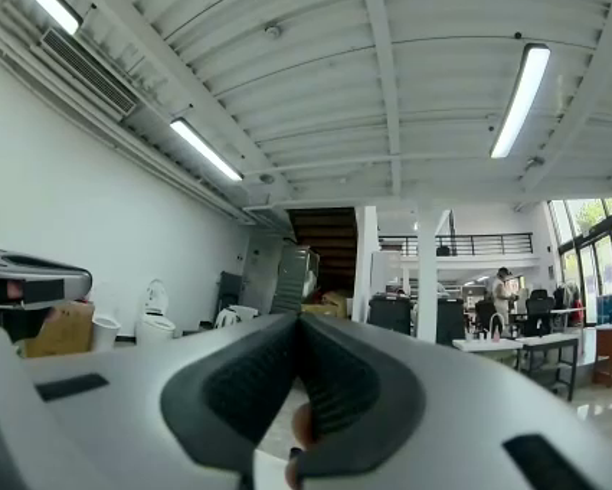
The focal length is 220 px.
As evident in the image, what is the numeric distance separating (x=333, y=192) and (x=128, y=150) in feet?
10.65

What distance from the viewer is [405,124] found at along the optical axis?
2.00 meters

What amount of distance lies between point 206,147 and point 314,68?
1.48 metres

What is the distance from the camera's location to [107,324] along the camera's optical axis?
2065 millimetres

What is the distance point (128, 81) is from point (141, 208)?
189.9 cm

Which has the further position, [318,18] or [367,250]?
[367,250]

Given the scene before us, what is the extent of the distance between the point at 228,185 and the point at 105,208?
7.037ft

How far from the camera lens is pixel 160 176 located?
117.62 inches

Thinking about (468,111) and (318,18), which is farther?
(468,111)

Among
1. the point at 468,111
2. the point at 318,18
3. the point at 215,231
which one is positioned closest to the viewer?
the point at 318,18

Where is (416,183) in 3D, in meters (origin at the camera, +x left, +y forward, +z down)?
(-1.707, 3.060, -0.893)

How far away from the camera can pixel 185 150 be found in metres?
2.93

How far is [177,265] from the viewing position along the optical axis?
11.856ft

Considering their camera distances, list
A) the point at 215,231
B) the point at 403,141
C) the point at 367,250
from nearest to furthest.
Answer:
the point at 403,141
the point at 367,250
the point at 215,231

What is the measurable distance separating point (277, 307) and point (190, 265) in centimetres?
180.9

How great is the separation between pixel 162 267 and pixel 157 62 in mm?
3062

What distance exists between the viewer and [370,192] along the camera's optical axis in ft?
10.80

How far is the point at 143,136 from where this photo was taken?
2.62m

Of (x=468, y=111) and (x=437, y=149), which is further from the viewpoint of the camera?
(x=437, y=149)

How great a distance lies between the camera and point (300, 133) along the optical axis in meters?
2.37

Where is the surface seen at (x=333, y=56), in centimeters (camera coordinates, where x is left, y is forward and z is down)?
(-24.2, 138.4, -151.5)

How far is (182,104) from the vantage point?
6.531ft

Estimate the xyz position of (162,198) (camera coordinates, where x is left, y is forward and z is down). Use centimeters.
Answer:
(242.7, 320.2, -72.6)
